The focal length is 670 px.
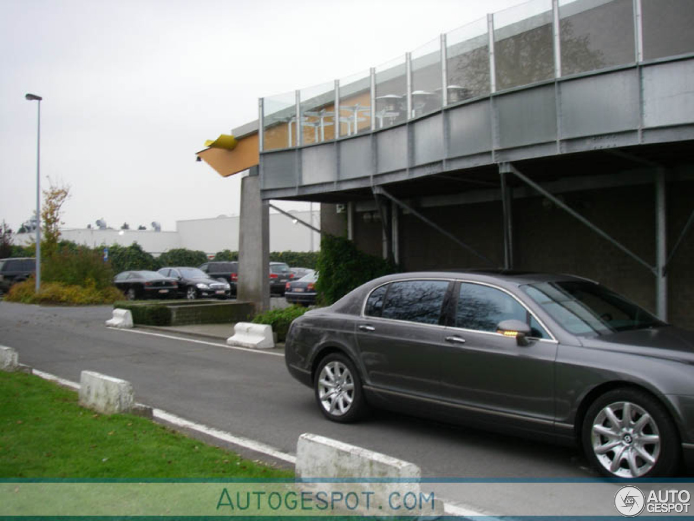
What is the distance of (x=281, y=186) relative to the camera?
16688 mm

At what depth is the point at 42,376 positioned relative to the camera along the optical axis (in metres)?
9.87

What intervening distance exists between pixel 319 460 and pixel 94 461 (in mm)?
1893

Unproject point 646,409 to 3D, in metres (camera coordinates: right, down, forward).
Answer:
(2.18, 1.08, 4.91)

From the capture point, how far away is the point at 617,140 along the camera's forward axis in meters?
9.70

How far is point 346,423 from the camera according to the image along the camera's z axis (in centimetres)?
711

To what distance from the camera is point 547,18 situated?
10797 millimetres

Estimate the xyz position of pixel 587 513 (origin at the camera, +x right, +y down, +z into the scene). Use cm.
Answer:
(164, 173, 461)

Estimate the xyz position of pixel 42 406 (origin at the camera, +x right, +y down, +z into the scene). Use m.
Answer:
(-3.25, 1.55, 7.20)

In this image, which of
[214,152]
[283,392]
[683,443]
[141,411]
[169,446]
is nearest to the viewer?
[683,443]

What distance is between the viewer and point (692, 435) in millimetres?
4703

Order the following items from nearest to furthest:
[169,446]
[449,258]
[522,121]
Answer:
[169,446] → [522,121] → [449,258]

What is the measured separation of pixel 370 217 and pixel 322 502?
14.0 m

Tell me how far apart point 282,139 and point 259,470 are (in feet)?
41.3

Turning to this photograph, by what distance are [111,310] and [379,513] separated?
72.8 ft

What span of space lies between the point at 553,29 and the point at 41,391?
9.00 meters

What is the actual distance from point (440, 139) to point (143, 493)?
9242 mm

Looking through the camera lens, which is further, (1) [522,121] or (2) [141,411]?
(1) [522,121]

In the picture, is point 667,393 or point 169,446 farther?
point 169,446

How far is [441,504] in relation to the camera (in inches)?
167

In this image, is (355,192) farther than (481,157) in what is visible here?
Yes

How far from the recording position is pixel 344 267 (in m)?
15.4

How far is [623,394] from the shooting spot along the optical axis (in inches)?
199
